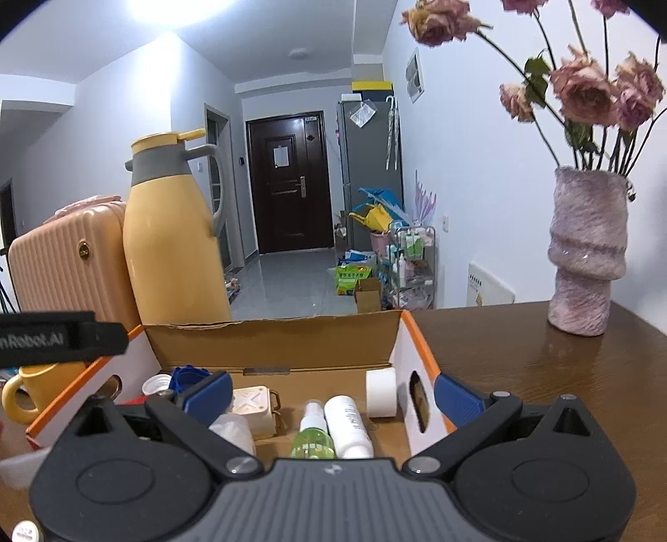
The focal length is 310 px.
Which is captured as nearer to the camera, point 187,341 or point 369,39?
point 187,341

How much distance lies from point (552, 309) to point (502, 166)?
0.774 meters

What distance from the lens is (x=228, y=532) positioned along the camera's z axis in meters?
0.037

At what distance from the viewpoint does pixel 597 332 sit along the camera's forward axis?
1.116 feet

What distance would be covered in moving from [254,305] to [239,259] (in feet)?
4.604

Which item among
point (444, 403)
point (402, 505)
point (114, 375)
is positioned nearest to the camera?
point (402, 505)

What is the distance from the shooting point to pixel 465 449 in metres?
0.061

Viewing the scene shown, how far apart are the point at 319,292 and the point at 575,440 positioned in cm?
292.5

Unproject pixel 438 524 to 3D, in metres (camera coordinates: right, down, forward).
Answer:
(0.017, 0.036, 0.039)

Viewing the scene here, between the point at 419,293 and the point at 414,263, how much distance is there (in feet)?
0.732

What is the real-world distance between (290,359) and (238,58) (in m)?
3.962

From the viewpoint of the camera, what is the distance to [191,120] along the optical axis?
247.4 cm

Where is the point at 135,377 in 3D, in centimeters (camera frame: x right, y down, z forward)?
(-23.9, 9.2, 31.0)

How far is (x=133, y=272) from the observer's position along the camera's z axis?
1.174 ft

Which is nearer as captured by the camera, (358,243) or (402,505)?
(402,505)

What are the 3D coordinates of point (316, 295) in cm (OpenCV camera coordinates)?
(-16.9, -5.1, 290.8)

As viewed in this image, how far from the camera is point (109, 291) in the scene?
1.171ft

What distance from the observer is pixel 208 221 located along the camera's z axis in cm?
38.3

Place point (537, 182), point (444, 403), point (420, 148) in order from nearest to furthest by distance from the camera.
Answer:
point (444, 403) < point (537, 182) < point (420, 148)

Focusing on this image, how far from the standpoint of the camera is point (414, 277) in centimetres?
196.7

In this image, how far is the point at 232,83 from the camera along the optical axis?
349.1cm

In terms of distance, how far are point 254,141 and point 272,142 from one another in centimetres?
29.1
